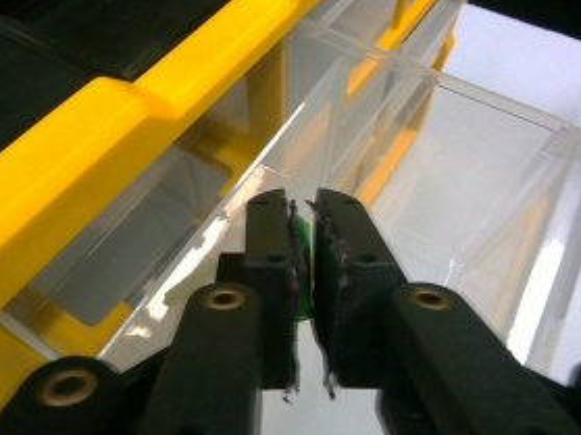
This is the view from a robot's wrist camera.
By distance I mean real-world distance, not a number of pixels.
The estimated distance from the point at 253,28 to the point at 161,311 is 80 millimeters.
Along the camera's viewing axis, the point at 171,284 is 91 millimeters out.
Weighing the point at 26,96 against the point at 400,200 for camera distance, the nearer is the point at 26,96.
As for the point at 527,325 and the point at 253,28, the farther away is the point at 253,28.
The point at 34,61 lies at roughly 103 millimeters from the camera.
